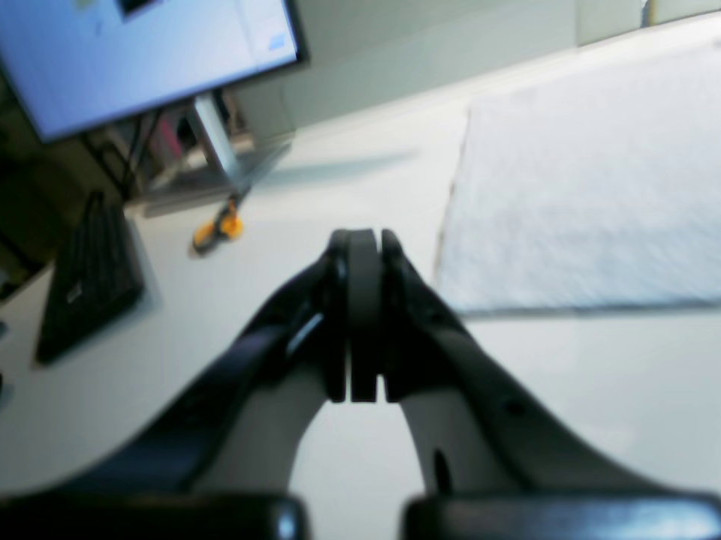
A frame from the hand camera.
A string stretched from the spot at pixel column 0, row 432 to the spot at pixel column 451, row 186 would measure fifty-four centimetres.
The estimated depth of the spot at pixel column 149, row 220 from the camera is eighty-three centimetres.
Between the spot at pixel column 616, row 259 and the spot at pixel column 0, row 432, the greater distance from the camera belongs to the spot at pixel column 0, row 432.
Checking the spot at pixel column 451, row 186 against the spot at pixel column 257, row 418, the farther from the camera turns out to be the spot at pixel column 451, row 186.
In this image, the depth of the spot at pixel column 116, row 224 is roughly sixty-nine centimetres.
The scene depth at the spot at pixel column 480, row 40 is seventy-five centimetres.
As the crow flies, the spot at pixel column 149, row 220 to the spot at pixel column 257, row 418 is eighty-seven centimetres.
